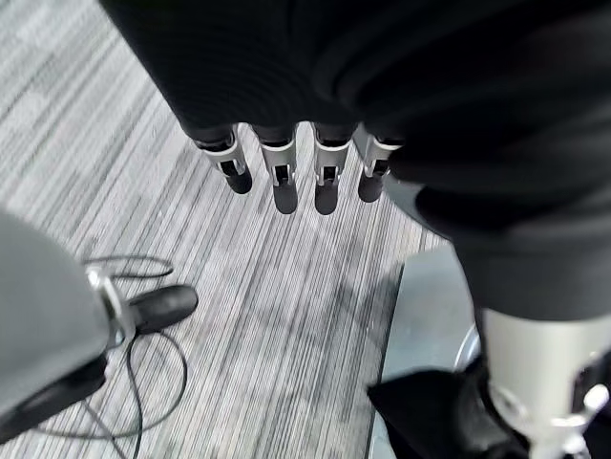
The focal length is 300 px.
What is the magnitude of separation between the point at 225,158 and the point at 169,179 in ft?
1.400

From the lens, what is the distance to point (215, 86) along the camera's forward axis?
2.69 inches

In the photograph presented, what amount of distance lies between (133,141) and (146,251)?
0.184 meters

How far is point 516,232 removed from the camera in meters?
0.059

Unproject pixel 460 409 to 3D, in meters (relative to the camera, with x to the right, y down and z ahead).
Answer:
(0.091, 0.100, 0.184)

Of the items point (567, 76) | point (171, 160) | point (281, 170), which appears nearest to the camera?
point (567, 76)

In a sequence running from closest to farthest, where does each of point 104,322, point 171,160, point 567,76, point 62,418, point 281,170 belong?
point 567,76 → point 281,170 → point 104,322 → point 62,418 → point 171,160

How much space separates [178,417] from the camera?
1.464ft

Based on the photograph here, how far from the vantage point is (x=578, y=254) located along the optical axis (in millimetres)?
58

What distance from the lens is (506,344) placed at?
0.323 ft

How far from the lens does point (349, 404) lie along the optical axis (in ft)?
1.790

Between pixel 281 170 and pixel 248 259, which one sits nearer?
pixel 281 170

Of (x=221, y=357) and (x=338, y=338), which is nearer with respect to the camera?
(x=221, y=357)

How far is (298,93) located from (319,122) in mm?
17

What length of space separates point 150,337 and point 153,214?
0.625ft

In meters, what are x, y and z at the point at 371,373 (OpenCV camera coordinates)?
(0.113, 0.241, 0.572)

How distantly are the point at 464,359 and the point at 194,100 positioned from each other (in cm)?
45.7

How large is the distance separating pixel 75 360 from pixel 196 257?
0.924 ft

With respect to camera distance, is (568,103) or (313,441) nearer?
(568,103)

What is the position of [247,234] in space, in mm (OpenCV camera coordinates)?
(-117, -23, 535)

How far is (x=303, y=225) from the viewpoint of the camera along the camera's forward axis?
0.586 metres

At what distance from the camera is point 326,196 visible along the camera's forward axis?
0.161m

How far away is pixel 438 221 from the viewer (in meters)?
0.075
